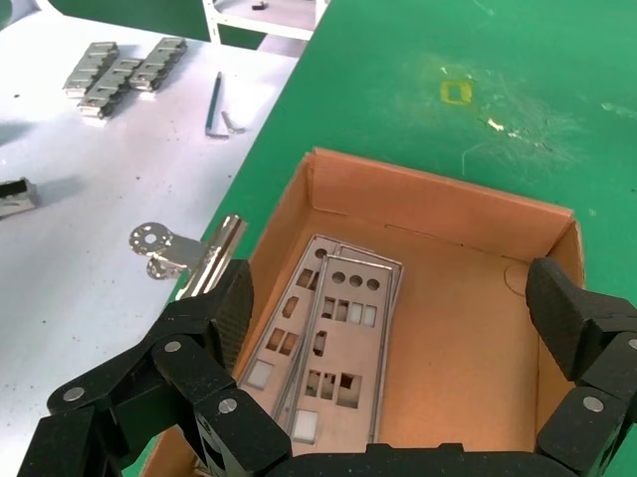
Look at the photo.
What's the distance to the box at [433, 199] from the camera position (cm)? 28.7 cm
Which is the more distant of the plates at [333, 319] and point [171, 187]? point [171, 187]
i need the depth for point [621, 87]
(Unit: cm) 43.1 cm
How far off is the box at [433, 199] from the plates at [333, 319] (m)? 0.104 m
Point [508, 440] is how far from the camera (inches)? 9.1 in
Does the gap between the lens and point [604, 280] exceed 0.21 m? yep
